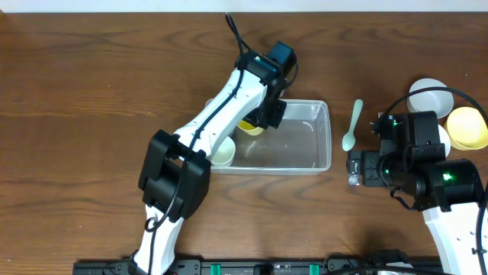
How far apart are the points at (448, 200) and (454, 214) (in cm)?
1.8
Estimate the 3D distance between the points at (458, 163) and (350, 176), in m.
0.215
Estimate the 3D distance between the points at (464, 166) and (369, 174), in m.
0.186
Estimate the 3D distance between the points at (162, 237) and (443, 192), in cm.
42.2
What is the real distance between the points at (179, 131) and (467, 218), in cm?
39.5
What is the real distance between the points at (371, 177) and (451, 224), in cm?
20.3
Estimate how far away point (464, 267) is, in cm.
42.1
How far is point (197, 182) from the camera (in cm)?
47.5
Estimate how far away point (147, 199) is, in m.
0.534
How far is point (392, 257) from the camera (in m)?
0.698
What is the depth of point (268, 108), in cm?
71.7
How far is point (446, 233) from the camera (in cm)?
44.2
